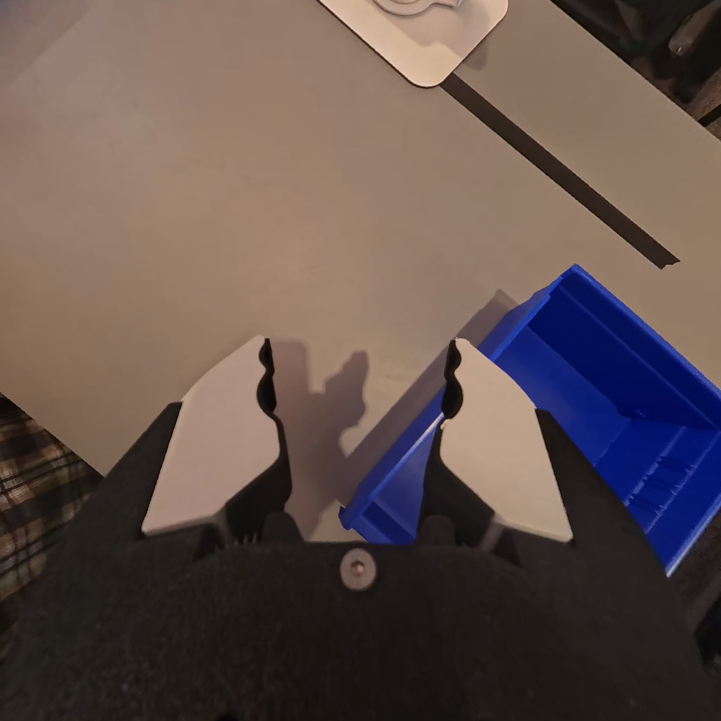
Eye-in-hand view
The spot at pixel 640,506 and the spot at pixel 383,32 differ in depth, and the closer of them is the spot at pixel 640,506.
The spot at pixel 168,477 lies at roughly 7 centimeters from the camera.
Judging by eye, the spot at pixel 586,224 is 36 centimeters from the camera.
The direct distance between the spot at pixel 168,477 and the spot at pixel 640,506 works out to 38 centimeters.
The distance separating the spot at pixel 383,514 and the spot at pixel 141,365 is roughly 30 centimeters.
Measured from the camera, the spot at pixel 141,365 is 32 centimeters away.
Judging by eye, the spot at pixel 383,514 is 32 centimeters from the camera.
